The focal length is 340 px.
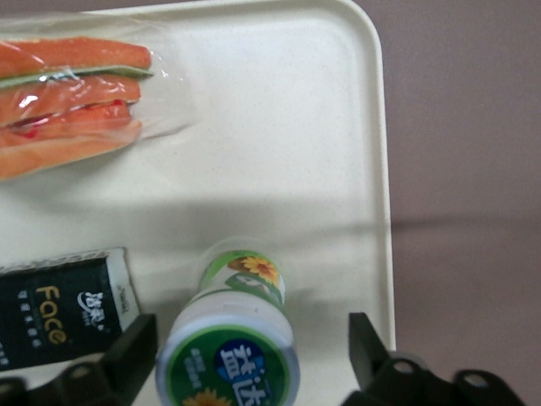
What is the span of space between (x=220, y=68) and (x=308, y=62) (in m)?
0.05

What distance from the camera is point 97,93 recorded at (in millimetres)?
155

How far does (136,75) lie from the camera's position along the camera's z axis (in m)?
0.18

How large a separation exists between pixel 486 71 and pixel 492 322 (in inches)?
6.14

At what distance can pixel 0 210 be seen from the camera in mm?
199

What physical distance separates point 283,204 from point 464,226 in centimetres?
11.2

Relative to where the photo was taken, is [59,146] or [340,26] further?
[340,26]

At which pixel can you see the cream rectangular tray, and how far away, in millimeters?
[282,147], 194 millimeters

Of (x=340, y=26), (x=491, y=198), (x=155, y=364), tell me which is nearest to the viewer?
(x=155, y=364)

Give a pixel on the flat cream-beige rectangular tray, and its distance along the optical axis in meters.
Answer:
[345,93], 0.189 meters

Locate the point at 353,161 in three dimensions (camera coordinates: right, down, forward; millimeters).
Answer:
(47, -24, 196)

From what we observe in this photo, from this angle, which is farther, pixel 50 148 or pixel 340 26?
pixel 340 26

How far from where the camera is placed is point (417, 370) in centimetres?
9.5

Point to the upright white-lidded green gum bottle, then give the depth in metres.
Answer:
(231, 351), 0.123 metres

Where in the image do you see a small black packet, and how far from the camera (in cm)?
(56, 306), 17.6 cm

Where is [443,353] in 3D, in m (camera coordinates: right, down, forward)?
(0.112, 0.098, 0.219)

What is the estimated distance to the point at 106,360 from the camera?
0.11m

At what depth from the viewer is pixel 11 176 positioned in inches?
4.93

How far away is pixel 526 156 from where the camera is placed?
7.84 inches

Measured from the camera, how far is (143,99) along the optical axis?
189mm

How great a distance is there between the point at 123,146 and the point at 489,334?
9.83 inches
